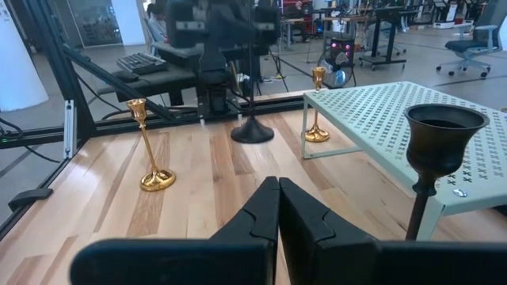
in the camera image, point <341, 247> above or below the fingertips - Below.
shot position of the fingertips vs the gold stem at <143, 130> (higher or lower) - Lower.
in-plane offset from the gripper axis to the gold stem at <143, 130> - Left 20 cm, down 8 cm.
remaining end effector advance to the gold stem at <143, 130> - 33 cm.
